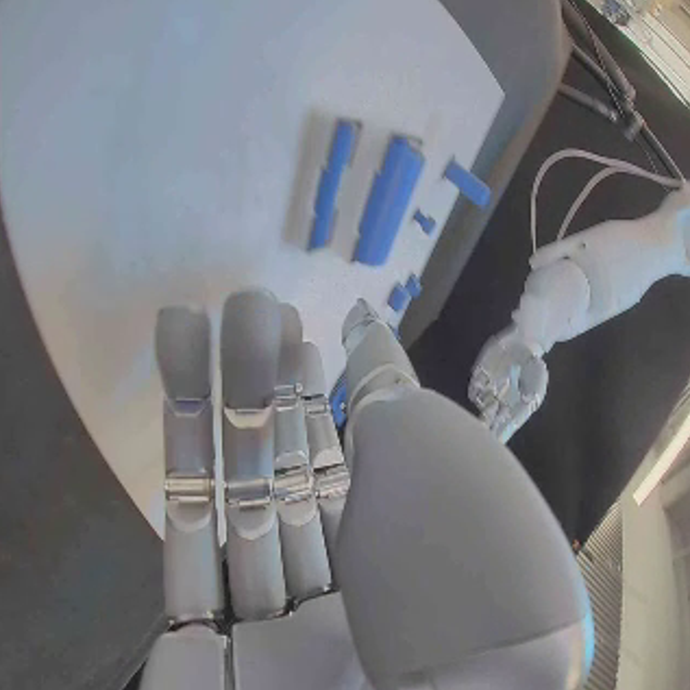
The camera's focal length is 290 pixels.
Question: What is the true 3D distance from the point at (371, 164) to the point at (153, 218)?
[a] 10.5cm
[b] 7.1cm
Answer: a

Question: Calculate the distance from the point at (307, 260) to the point at (451, 125).
[a] 31.2cm
[b] 16.2cm
Answer: b

Question: Which one is more in the foreground, the point at (153, 218) or the point at (307, 260)?
[a] the point at (307, 260)
[b] the point at (153, 218)
Answer: b

Question: The point at (451, 125) or the point at (371, 164), which one's closer?
[a] the point at (451, 125)
[b] the point at (371, 164)
Answer: b

